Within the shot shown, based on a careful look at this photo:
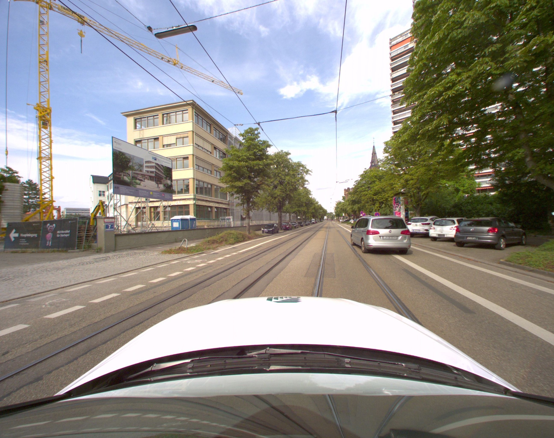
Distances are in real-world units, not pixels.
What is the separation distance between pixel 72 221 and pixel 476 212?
29.8m

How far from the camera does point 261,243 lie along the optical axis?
15.1 metres

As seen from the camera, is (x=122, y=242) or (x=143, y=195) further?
(x=143, y=195)

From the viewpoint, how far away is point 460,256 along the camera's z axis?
319 inches

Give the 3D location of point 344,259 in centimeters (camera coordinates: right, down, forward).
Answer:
(245, 158, 802)

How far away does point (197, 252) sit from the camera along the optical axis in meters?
11.9

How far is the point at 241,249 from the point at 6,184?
1364 inches

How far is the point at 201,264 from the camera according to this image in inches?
321

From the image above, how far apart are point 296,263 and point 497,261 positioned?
6.49 meters

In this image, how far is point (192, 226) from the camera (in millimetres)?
20880

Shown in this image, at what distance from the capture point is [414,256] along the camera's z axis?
8229mm

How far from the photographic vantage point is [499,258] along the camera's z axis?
7157 mm

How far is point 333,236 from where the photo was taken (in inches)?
757

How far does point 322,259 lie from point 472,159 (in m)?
10.2

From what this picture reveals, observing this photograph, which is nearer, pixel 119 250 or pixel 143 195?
pixel 119 250

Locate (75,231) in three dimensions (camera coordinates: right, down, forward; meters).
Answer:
(-12.13, 0.79, 12.23)

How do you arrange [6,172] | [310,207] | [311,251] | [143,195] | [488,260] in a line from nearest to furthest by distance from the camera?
[488,260], [311,251], [143,195], [6,172], [310,207]

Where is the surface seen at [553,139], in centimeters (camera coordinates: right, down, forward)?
(1025, -292, 781)

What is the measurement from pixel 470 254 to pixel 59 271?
15.8m

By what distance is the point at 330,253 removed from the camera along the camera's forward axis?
30.4ft

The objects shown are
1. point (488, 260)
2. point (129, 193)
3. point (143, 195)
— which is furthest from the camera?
point (143, 195)

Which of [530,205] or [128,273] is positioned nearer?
[128,273]

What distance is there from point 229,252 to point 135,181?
8.92m
